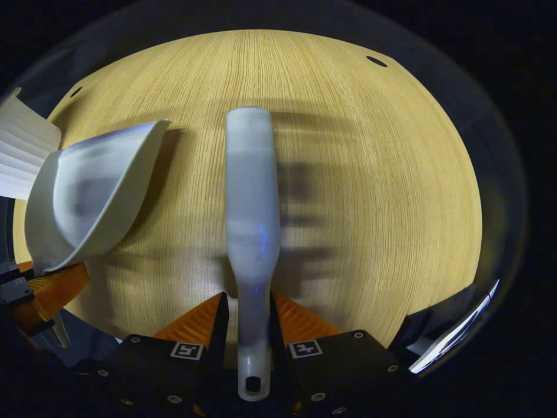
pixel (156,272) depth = 14.5 centimeters
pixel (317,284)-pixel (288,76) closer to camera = pixel (317,284)
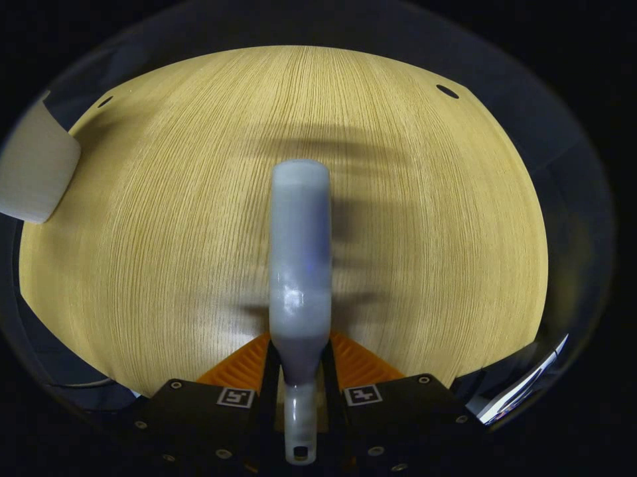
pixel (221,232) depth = 16.2 centimeters
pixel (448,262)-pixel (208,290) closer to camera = pixel (208,290)
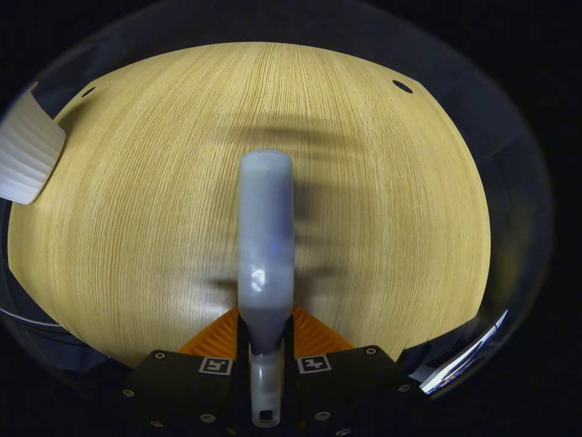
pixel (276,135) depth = 19.2 centimeters
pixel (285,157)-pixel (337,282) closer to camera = pixel (285,157)
